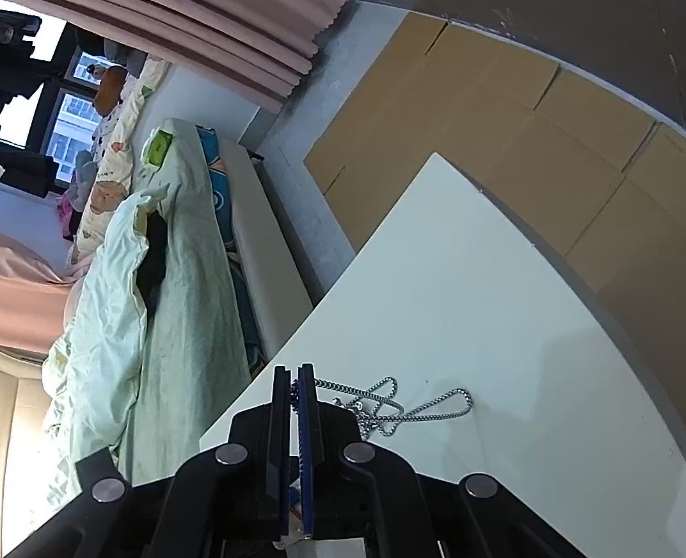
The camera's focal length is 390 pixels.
**The bedding @ (x=185, y=187) is how far from the camera?**
About 40.1 in

**Point (x=610, y=131) is how far from the camera?**
About 22.5 in

**Point (x=496, y=323) is how far from the camera?**
About 8.7 in

**Point (x=508, y=70) is how far from the camera?**
About 30.6 in

**Point (x=436, y=10) is how far from the camera?**
About 37.5 in

**Point (x=510, y=156) is how far from the camera?**
About 29.4 in

